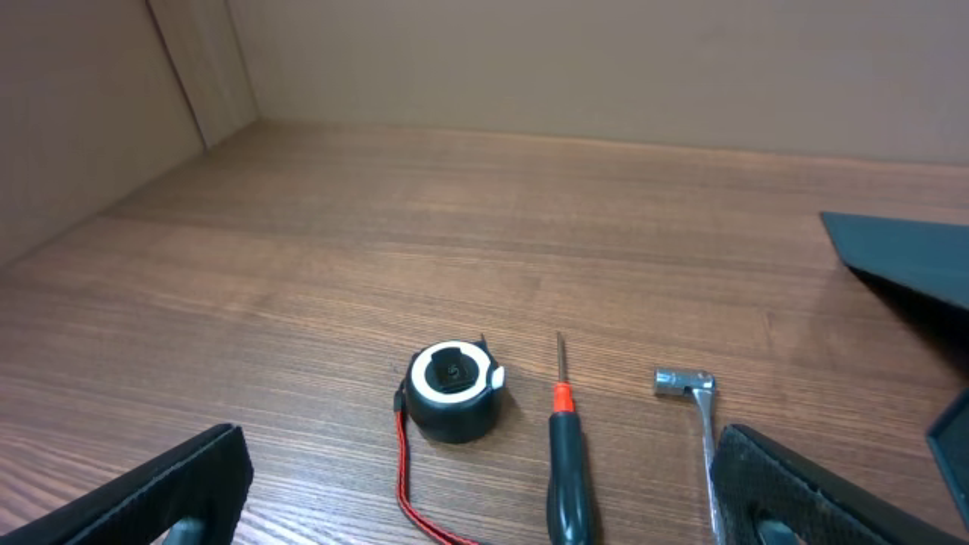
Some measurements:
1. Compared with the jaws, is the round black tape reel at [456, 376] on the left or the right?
left
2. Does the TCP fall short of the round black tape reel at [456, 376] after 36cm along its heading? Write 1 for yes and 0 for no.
0
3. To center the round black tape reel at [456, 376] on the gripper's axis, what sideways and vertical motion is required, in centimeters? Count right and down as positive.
-1.6, 9.9
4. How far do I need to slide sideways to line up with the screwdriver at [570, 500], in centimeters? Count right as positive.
3.9
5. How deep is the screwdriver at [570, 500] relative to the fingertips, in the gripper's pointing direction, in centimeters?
8.6
